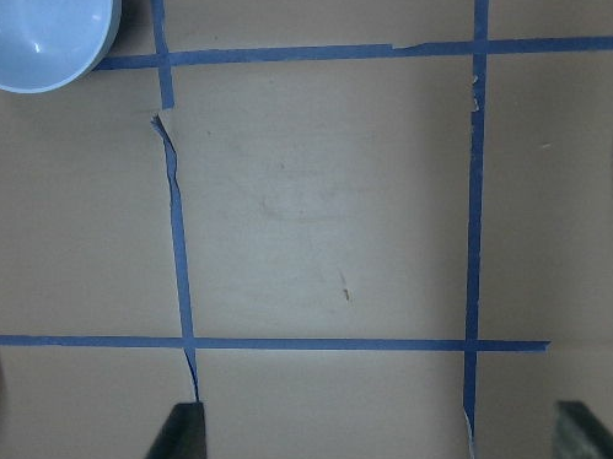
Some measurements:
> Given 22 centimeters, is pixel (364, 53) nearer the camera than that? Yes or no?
no
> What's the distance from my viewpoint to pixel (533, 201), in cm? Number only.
43.4
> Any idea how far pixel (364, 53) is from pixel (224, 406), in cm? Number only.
32.5
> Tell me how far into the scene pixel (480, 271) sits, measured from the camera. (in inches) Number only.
17.9
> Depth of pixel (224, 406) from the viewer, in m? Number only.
0.513
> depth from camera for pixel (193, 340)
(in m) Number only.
0.500
